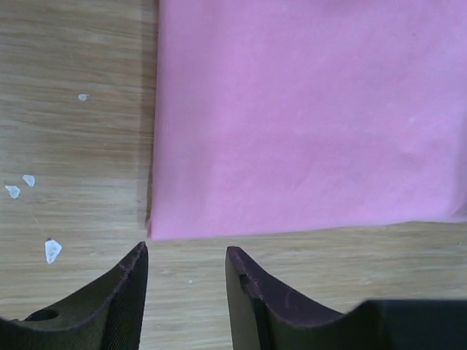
Input: In the wrist camera image, does the small white tag at 54,247 need to be moved right or left to be at the pink cloth at 310,114?
Output: Right
Input: To drag the small white tag at 54,247 across to the pink cloth at 310,114, does it go up or down in the image?
Output: Up
Input: After the gripper moves 50 millimeters in its pointing direction, are the fingertips short of the point level with the pink cloth at 310,114? Answer yes or no.
Output: Yes
